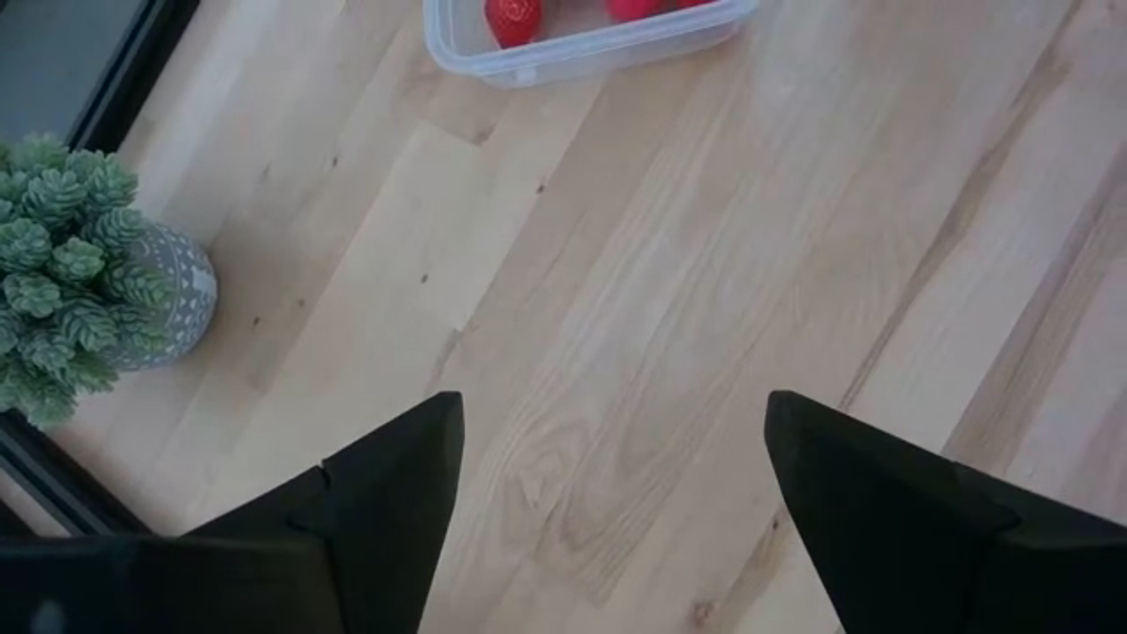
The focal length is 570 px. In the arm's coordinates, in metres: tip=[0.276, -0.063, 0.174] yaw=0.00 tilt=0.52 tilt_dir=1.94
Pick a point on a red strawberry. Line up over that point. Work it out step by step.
Red strawberry: pixel (506, 29)
Spot straight below the gripper: (663, 406)
Gap right in the picture ≈ -0.079 m
Gap up in the picture ≈ 0.207 m
Picture right, in the arm's axes = (cos(yaw), sin(yaw)) = (cos(0.00), sin(0.00)) = (1.000, 0.000)
Picture up, in the arm's axes = (-sin(yaw), cos(yaw)) = (0.000, 1.000)
Move = gap right * picture right + gap up * picture up = -0.079 * (1.000, 0.000) + 0.207 * (0.000, 1.000) = (-0.079, 0.207) m
New position = tip + move = (0.276, -0.063) + (-0.079, 0.207) = (0.197, 0.144) m
Length of the move = sqrt((-0.079)^2 + 0.207^2) = 0.222 m
Lined up to begin with (within 0.02 m)? 0.222 >= 0.02, so no
